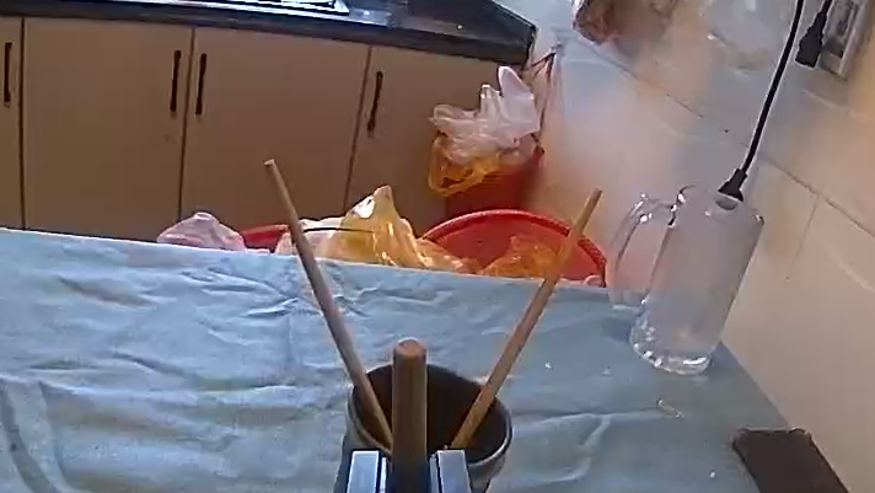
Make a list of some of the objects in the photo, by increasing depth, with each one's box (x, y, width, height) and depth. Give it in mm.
1. clear glass pitcher: [608, 187, 156, 188], 597 mm
2. yellow plastic bag: [275, 187, 192, 85], 991 mm
3. white plastic bag: [156, 211, 90, 40], 1022 mm
4. white plastic bag: [433, 65, 107, 100], 1376 mm

